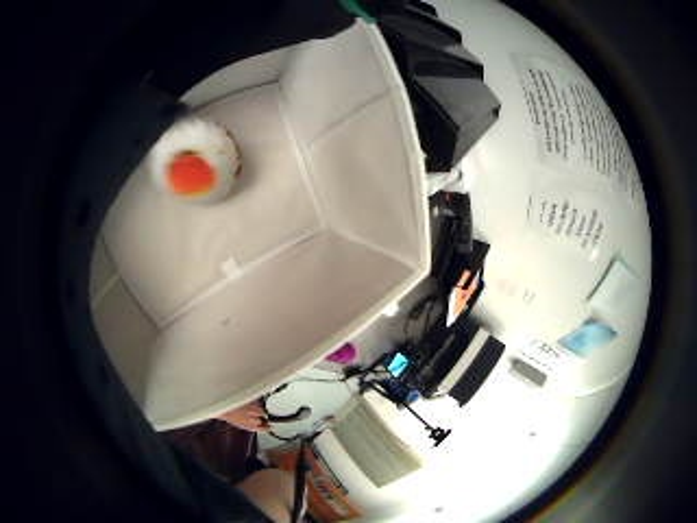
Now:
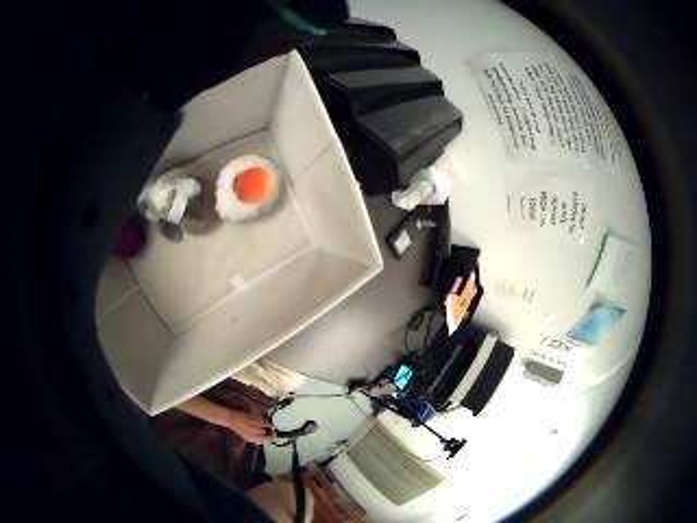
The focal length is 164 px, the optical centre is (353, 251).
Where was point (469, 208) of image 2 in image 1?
[488, 201]
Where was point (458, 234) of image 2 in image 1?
[473, 227]
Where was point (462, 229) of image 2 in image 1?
[478, 223]
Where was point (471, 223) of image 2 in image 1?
[487, 217]
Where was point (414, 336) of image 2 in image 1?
[414, 326]
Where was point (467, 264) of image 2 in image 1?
[475, 258]
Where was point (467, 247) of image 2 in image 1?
[478, 240]
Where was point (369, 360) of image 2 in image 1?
[367, 348]
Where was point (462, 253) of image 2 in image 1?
[472, 247]
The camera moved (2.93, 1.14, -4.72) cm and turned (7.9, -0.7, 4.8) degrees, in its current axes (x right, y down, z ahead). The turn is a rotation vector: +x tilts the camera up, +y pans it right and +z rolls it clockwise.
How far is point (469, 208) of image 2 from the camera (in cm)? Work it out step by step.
Same point in image 1: (488, 201)
Lens distortion: too large to triangulate
Depth ≈ 50.8 cm
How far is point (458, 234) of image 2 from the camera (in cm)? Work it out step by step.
Same point in image 1: (473, 227)
Lens distortion: too large to triangulate
Depth ≈ 63.1 cm
